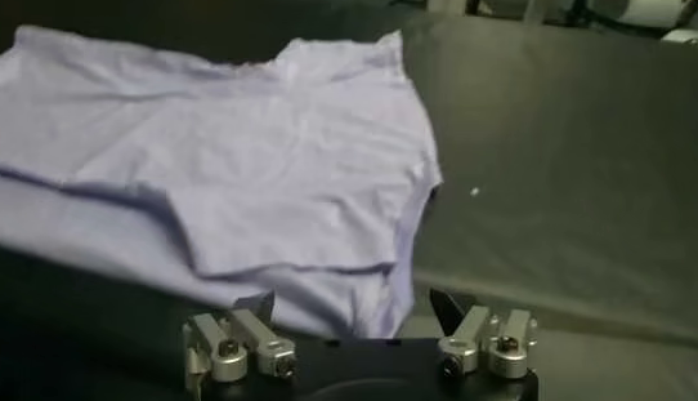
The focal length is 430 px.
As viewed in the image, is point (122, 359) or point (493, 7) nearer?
point (122, 359)

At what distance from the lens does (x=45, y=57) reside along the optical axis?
0.500 meters

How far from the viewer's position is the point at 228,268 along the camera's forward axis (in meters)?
0.313

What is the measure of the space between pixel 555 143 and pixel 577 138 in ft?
0.089

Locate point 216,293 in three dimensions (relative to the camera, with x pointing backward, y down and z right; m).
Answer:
(-0.307, 0.068, -0.097)

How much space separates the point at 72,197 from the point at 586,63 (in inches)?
23.98

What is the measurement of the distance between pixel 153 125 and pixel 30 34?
0.851 ft

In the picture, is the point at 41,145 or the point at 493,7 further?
the point at 493,7

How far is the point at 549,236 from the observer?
36.0 centimetres

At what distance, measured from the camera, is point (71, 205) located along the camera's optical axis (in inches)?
14.08

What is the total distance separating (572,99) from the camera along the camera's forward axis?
0.498 metres

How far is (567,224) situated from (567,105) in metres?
0.189

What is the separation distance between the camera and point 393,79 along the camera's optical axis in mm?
503

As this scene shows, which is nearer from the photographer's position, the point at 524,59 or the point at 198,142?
the point at 198,142

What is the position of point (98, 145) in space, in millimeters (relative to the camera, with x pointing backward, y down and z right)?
(-404, -54, -245)

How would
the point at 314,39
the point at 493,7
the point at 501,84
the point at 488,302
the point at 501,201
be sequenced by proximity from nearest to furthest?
1. the point at 488,302
2. the point at 501,201
3. the point at 501,84
4. the point at 314,39
5. the point at 493,7

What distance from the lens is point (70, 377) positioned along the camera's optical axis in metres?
0.269

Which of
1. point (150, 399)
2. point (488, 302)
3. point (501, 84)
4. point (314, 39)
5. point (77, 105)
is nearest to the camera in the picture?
point (150, 399)

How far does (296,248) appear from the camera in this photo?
330mm

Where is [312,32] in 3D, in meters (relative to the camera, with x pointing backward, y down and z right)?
(-0.590, -0.234, -0.052)

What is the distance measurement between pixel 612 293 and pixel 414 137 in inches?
8.64

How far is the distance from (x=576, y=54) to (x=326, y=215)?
43.6 cm

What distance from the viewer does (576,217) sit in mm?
375
